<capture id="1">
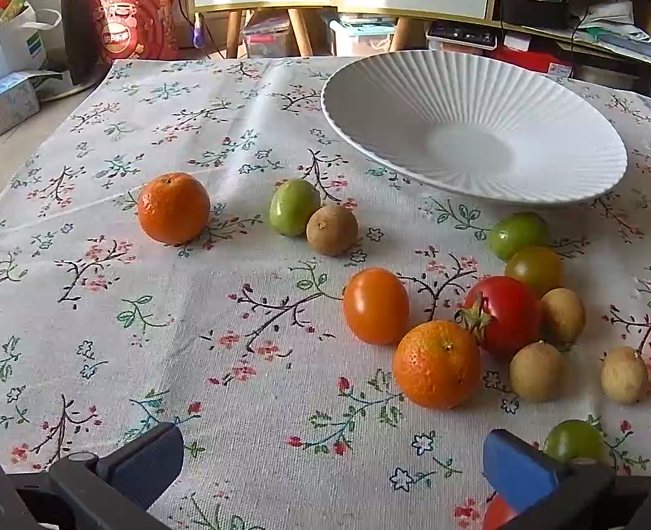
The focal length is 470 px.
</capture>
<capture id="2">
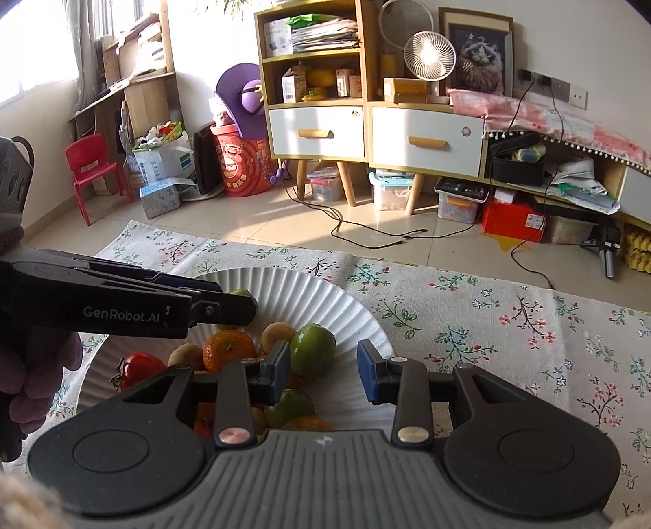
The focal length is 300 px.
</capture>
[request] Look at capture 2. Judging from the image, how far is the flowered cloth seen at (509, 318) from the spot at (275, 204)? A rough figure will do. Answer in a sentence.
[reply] The spot at (275, 204) lies at a distance from the flowered cloth seen at (509, 318) of about 1091 mm.
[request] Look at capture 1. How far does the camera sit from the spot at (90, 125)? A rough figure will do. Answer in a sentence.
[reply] The distance from the camera to the spot at (90, 125) is 371 mm.
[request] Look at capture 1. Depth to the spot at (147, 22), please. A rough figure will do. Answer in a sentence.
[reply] The scene depth at the spot at (147, 22) is 1148 mm.
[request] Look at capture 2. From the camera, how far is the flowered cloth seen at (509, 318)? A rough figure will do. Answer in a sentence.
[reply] Relative to the camera, the flowered cloth seen at (509, 318) sits at a depth of 218 mm.
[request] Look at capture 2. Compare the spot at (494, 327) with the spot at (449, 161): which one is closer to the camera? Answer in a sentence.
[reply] Between the spot at (449, 161) and the spot at (494, 327), the nearer to the camera turns out to be the spot at (494, 327).
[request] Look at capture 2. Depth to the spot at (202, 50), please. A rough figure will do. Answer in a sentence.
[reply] In camera coordinates, the spot at (202, 50) has a depth of 1146 mm.
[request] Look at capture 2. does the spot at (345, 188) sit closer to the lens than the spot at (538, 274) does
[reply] No
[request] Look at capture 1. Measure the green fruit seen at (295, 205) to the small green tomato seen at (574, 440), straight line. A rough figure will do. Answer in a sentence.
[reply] The real-world distance between the green fruit seen at (295, 205) and the small green tomato seen at (574, 440) is approximately 178 mm.
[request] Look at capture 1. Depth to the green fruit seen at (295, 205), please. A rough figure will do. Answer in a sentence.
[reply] The green fruit seen at (295, 205) has a depth from the camera of 251 mm.
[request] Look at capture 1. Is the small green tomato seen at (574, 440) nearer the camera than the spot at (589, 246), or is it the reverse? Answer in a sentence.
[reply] For the small green tomato seen at (574, 440) versus the spot at (589, 246), closer to the camera is the small green tomato seen at (574, 440).
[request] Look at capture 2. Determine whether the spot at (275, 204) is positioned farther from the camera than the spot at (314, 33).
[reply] Yes
